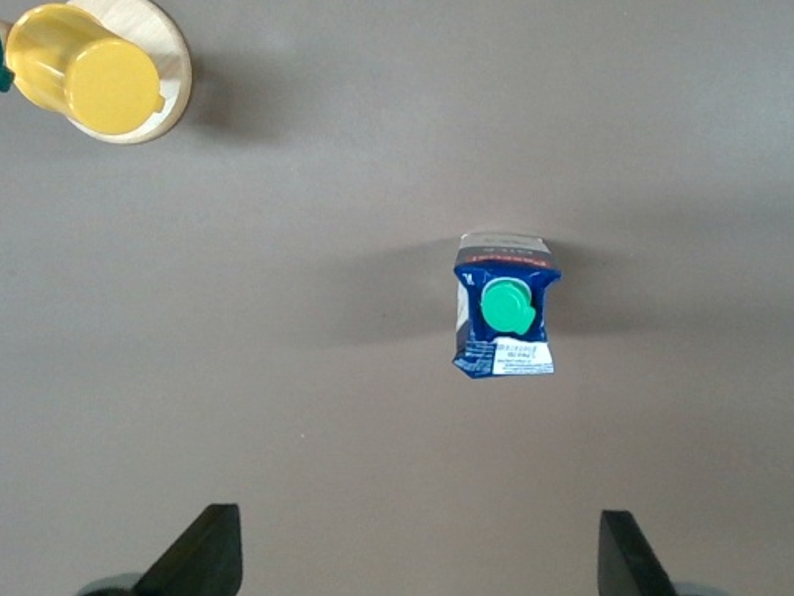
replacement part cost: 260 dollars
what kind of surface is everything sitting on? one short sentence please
it's a plain, smooth greyish surface.
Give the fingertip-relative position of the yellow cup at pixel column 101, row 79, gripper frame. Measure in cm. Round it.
23 centimeters to the left; 20 centimeters up; 26 centimeters forward
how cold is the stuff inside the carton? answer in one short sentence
i can't tell its temperature from a photo.
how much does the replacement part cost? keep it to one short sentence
the replacement part costs 260 dollars.
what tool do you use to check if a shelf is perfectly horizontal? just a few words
a spirit level
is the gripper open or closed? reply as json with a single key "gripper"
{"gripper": "open"}
